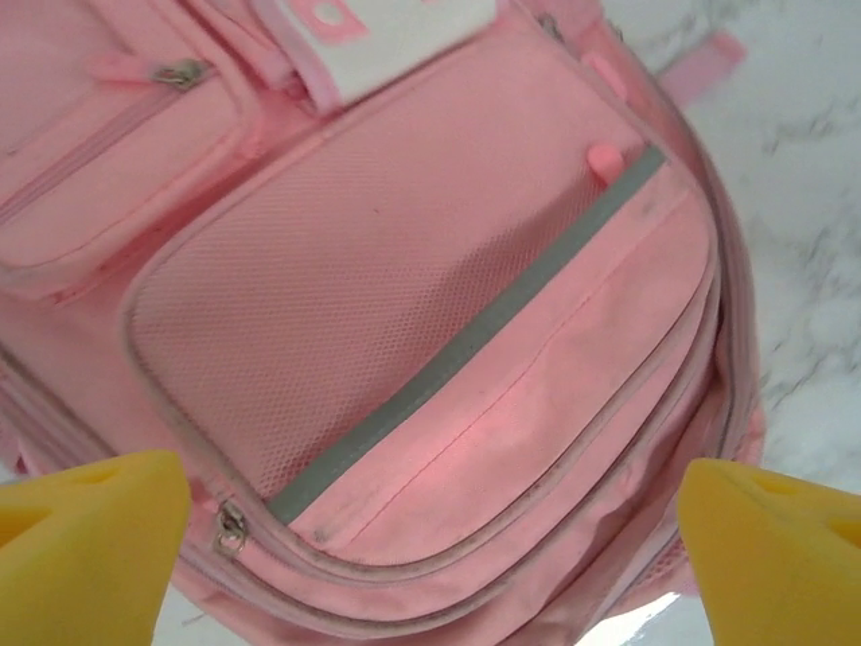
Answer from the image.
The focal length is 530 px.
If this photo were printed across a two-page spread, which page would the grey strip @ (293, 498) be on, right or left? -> left
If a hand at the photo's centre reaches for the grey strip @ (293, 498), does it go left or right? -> left
